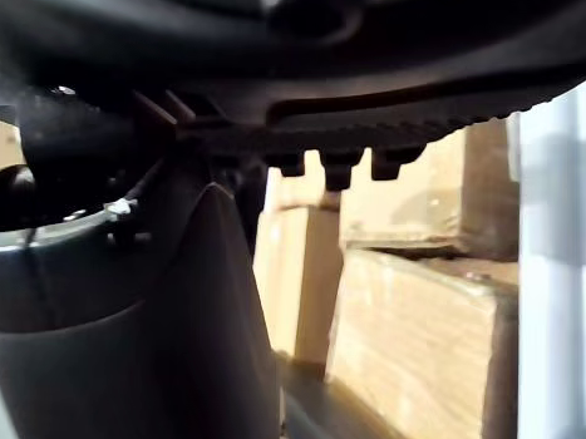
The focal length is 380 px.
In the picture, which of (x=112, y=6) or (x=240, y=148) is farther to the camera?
(x=240, y=148)

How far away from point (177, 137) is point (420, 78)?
41 millimetres

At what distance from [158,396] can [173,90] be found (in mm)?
49

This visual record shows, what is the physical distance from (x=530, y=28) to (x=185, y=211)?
0.058 meters

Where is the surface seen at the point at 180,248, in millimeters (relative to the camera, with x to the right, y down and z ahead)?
(-19, 5, 61)

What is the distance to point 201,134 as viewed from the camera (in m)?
0.067

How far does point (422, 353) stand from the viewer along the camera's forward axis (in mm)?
200

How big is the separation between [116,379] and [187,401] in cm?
1.3

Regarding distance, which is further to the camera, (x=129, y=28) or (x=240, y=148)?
(x=240, y=148)

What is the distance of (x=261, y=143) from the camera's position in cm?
7.3

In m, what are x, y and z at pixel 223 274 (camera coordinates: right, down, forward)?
(-0.013, 0.010, 0.072)

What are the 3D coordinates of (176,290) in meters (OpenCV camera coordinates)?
(-0.019, 0.011, 0.061)

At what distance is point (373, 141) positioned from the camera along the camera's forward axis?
0.077 metres

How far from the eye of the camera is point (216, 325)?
0.069m

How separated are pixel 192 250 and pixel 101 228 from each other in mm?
16

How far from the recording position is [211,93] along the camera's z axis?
2.39 inches

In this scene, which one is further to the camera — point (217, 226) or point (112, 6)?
point (217, 226)

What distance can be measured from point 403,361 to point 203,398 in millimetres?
167

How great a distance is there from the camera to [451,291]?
189 mm

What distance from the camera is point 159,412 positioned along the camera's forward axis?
6.2cm

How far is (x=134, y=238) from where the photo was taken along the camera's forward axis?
5.4cm
